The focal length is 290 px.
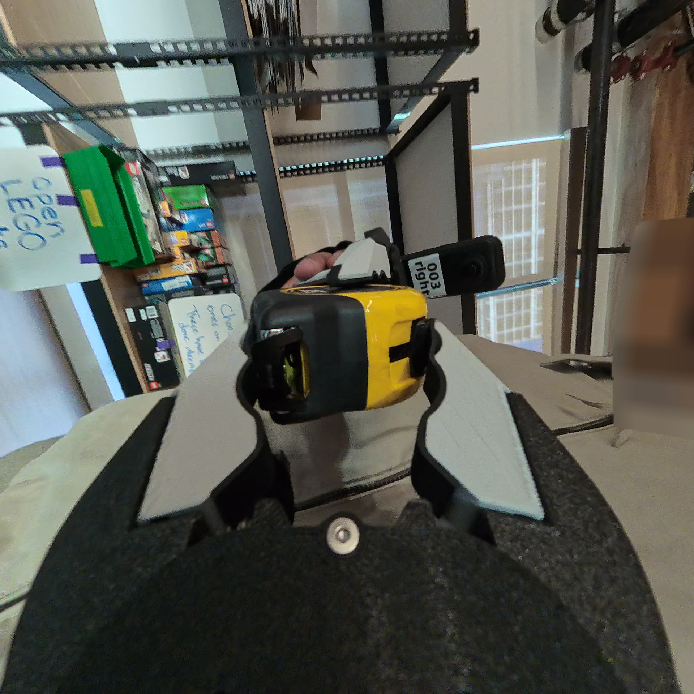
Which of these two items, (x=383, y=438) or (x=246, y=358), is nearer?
(x=246, y=358)

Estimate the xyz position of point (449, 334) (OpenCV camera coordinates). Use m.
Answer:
(0.042, -0.005, 0.119)

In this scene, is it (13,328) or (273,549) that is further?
(13,328)

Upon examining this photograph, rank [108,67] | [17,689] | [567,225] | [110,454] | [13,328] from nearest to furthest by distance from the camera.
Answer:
[17,689], [110,454], [108,67], [13,328], [567,225]

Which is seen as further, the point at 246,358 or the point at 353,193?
the point at 353,193

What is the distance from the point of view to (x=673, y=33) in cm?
140.2

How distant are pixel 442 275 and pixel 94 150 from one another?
96.5cm

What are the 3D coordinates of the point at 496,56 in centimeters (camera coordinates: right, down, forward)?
(74.1, -144.0, 144.3)

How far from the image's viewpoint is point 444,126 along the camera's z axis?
0.970 m

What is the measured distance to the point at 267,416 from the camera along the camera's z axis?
0.313 meters

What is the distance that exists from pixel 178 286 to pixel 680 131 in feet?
8.525

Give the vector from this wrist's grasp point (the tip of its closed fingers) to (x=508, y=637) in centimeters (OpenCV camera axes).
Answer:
(2.3, 5.5, -11.2)

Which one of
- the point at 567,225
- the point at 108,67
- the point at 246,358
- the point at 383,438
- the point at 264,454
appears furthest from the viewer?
the point at 567,225

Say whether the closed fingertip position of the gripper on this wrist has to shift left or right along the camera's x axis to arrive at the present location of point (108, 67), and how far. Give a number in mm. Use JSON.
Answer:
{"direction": "left", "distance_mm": 580}

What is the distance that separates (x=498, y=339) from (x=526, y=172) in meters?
0.963

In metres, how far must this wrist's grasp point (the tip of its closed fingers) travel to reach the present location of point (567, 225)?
2.095

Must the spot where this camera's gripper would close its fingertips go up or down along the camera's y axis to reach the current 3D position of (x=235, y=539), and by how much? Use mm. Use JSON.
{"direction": "down", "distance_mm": 48}

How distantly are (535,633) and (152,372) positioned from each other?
3.489 feet

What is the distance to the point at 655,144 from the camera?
154.8cm

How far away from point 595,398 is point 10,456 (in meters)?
0.957

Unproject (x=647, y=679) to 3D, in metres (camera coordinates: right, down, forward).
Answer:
(0.041, 0.046, 0.040)

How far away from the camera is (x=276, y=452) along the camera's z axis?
24.1 cm

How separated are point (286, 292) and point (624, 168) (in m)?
2.456

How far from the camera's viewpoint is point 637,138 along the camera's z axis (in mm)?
1589

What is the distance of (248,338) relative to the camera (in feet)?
0.378

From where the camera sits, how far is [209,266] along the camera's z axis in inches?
45.73

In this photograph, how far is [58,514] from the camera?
35.4 centimetres
